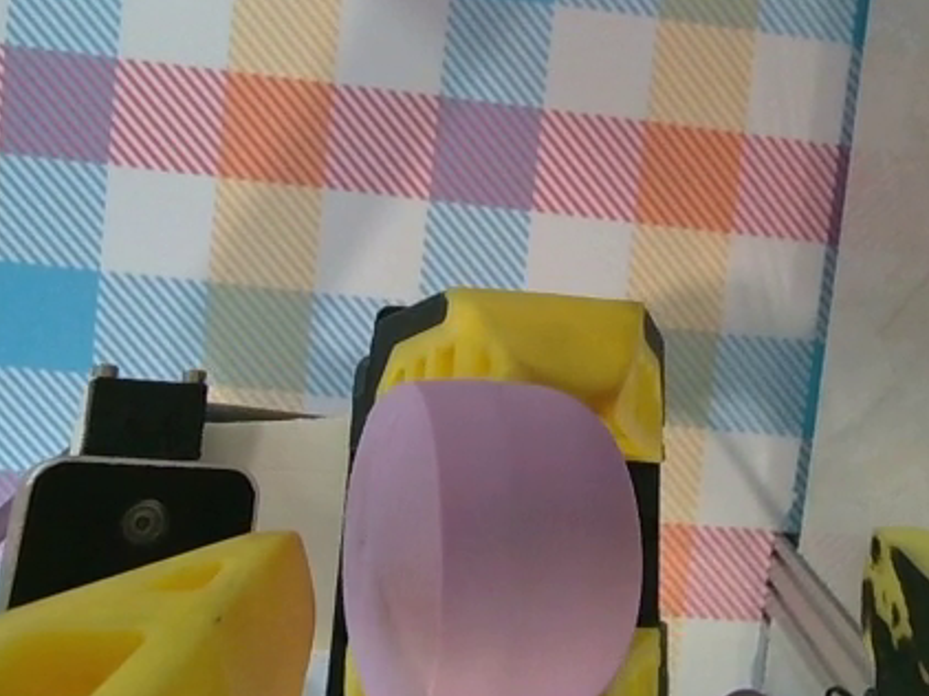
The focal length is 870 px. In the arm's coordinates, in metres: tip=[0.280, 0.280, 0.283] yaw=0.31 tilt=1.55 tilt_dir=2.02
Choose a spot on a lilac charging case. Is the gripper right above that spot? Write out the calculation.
Lilac charging case: pixel (489, 540)
Going straight down, the gripper lands at: (584, 573)
Gap right in the picture: about 0.007 m, after correcting for the viewing angle (in raw pixels, the point is left of the landing spot)
Gap up in the picture: about -0.002 m
Picture right, in the arm's axes = (cos(yaw), sin(yaw)) = (cos(0.31), sin(0.31)) = (0.952, 0.305)
Picture up, in the arm's axes = (-sin(yaw), cos(yaw)) = (-0.305, 0.952)
Move = gap right * picture right + gap up * picture up = 0.007 * (0.952, 0.305) + (-0.002) * (-0.305, 0.952) = (0.007, 0.000) m
New position = tip + move = (0.280, 0.280) + (0.007, 0.000) = (0.287, 0.280) m
Length of the move = sqrt(0.007^2 + 0.000^2) = 0.007 m
Lined up (within 0.02 m)? 0.007 < 0.02, so yes
